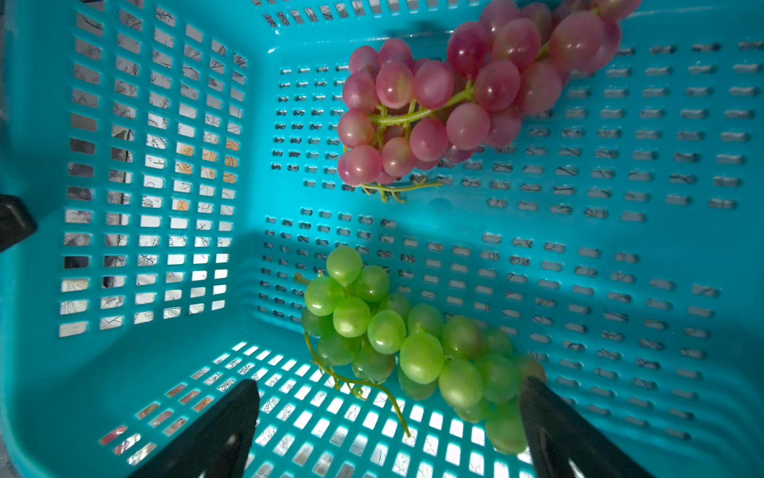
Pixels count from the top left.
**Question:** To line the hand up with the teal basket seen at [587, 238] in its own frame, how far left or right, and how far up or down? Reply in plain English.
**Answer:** Go 110 mm right and 24 mm up.

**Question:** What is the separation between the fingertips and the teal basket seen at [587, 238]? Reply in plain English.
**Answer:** Around 132 mm to the teal basket.

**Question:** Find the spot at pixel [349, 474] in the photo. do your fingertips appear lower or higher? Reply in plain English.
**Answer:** The fingertips are higher in the photo.

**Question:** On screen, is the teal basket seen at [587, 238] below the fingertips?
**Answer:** No.

